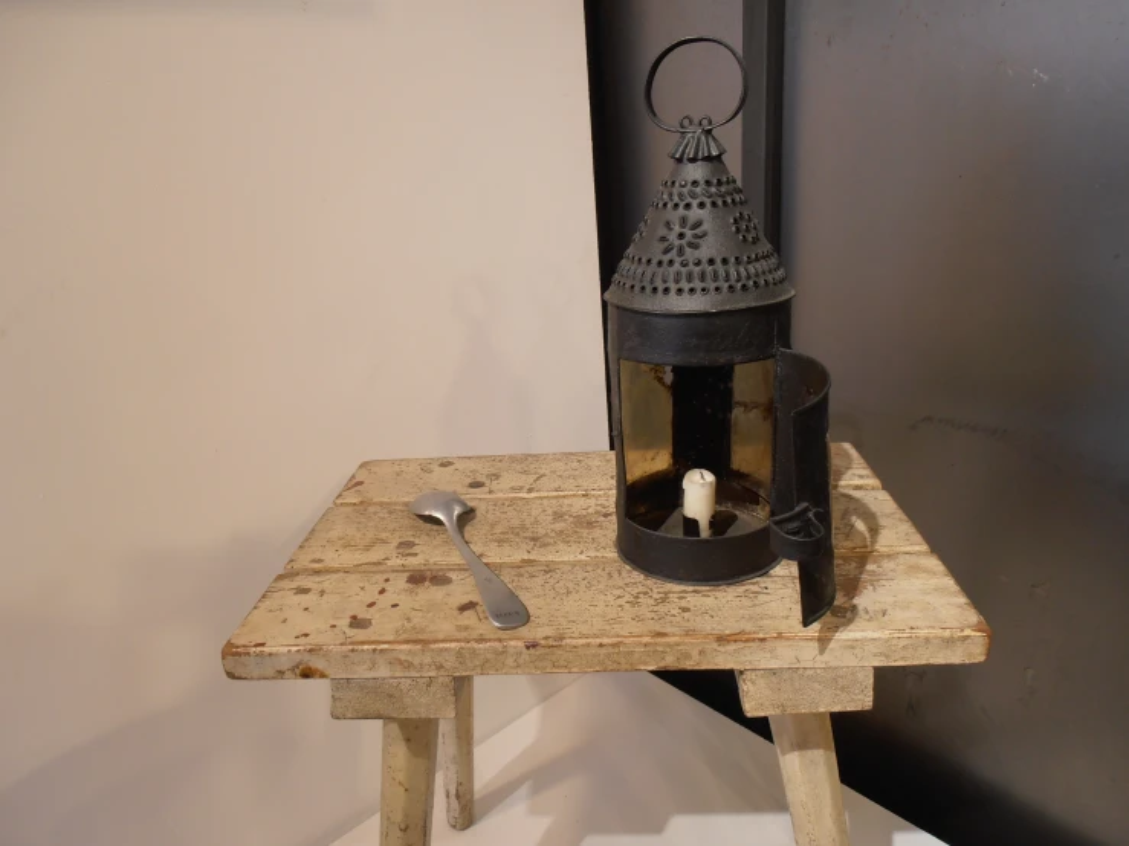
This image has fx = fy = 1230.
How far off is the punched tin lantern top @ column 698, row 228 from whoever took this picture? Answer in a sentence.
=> The depth is 85.9 centimeters.
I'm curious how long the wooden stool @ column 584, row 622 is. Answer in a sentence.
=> My estimate is 53.8 centimeters.
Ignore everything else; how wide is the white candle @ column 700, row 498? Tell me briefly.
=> Somewhere near 2.5 centimeters.
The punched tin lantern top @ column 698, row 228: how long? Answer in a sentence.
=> I'd say 19.1 centimeters.
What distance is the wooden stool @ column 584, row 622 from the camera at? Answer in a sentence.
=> The camera is 86.0 centimeters from the wooden stool @ column 584, row 622.
